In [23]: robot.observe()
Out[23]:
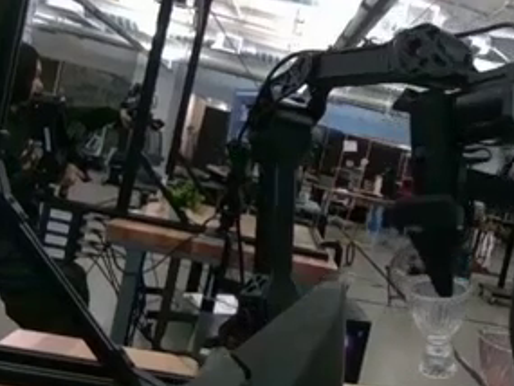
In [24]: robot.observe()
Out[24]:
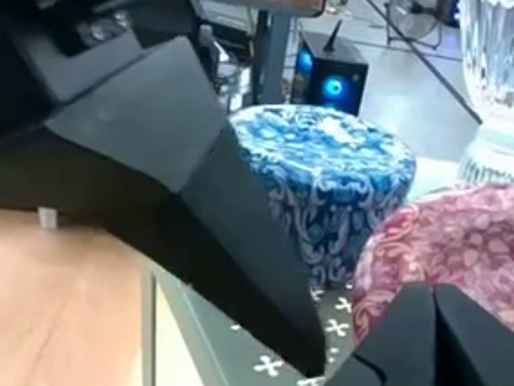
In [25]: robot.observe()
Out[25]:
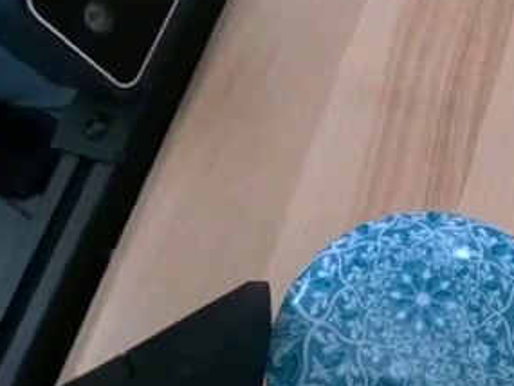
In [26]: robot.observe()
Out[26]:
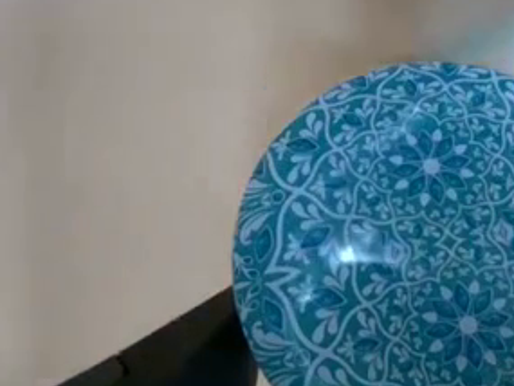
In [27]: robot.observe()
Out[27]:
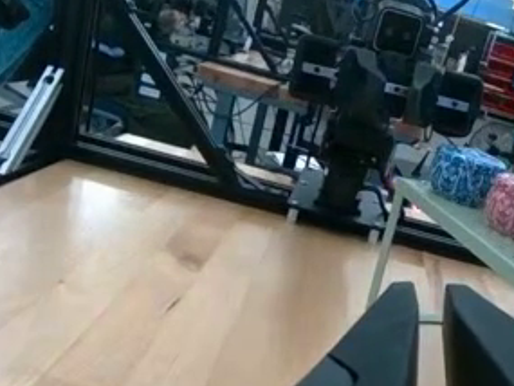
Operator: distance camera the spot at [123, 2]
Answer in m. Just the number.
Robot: 0.735
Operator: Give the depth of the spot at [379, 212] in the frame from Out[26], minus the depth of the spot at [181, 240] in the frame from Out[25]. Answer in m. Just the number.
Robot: -0.098
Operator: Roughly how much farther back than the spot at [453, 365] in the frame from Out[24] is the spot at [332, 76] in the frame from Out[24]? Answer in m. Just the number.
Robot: 2.400
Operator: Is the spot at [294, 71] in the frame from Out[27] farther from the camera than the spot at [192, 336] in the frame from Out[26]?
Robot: yep
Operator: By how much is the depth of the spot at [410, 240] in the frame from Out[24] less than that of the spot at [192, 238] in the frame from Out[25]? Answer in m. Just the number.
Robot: 0.051
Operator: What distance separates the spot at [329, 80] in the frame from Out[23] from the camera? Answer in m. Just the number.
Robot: 0.731
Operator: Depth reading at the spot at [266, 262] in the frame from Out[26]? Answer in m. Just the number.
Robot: 0.080
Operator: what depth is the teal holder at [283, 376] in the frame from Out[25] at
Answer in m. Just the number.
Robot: 0.102
